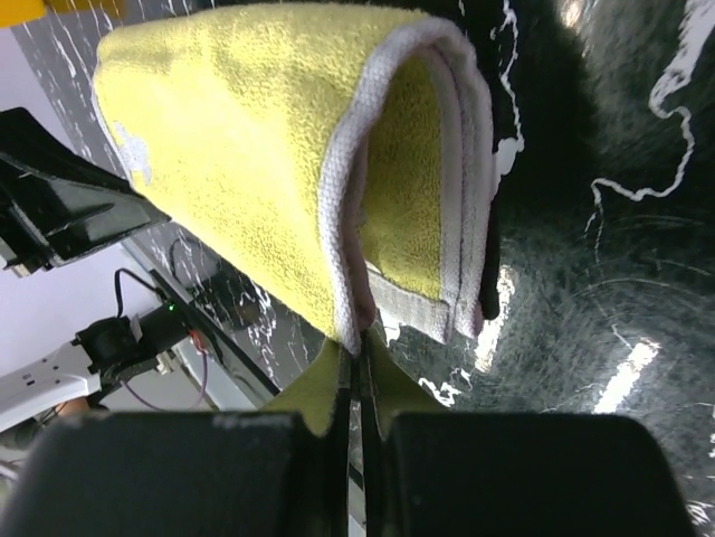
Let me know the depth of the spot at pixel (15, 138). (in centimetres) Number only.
27.8
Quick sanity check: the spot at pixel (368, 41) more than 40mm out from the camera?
yes
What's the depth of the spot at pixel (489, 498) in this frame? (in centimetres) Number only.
3.0
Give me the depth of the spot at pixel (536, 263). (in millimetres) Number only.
133
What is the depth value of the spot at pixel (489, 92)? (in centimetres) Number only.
11.5
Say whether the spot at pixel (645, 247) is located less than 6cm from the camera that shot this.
no
